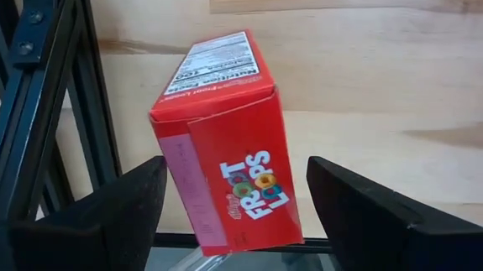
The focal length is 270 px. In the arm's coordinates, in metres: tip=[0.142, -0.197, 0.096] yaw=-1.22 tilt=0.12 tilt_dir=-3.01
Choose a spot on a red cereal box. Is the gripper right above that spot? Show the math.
Red cereal box: at (227, 146)
Spot straight below the gripper: (241, 169)
Error right in the picture ≈ -0.006 m
Error up in the picture ≈ 0.017 m
Picture right, in the arm's axes = (cos(yaw), sin(yaw)) = (cos(-1.22), sin(-1.22)) = (0.344, -0.939)
Picture up, in the arm's axes = (-sin(yaw), cos(yaw)) = (0.939, 0.344)
Move = error right × picture right + error up × picture up = -0.006 × (0.344, -0.939) + 0.017 × (0.939, 0.344) = (0.014, 0.011) m
New position = tip + move = (0.142, -0.197) + (0.014, 0.011) = (0.156, -0.186) m
Distance to move = √(0.014² + 0.011²) = 0.018 m
Lined up (within 0.02 m)? 0.018 < 0.02, so yes
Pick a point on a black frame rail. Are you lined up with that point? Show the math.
Black frame rail: at (30, 95)
Spot straight below the gripper: (241, 169)
Error right in the picture ≈ -0.109 m
Error up in the picture ≈ 0.016 m
Picture right, in the arm's axes = (cos(yaw), sin(yaw)) = (cos(-1.22), sin(-1.22)) = (0.344, -0.939)
Picture up, in the arm's axes = (-sin(yaw), cos(yaw)) = (0.939, 0.344)
Move = error right × picture right + error up × picture up = -0.109 × (0.344, -0.939) + 0.016 × (0.939, 0.344) = (-0.022, 0.108) m
New position = tip + move = (0.142, -0.197) + (-0.022, 0.108) = (0.120, -0.089) m
Distance to move = √((-0.022)² + 0.108²) = 0.110 m
Lined up (within 0.02 m)? 0.110 ≥ 0.02, so no
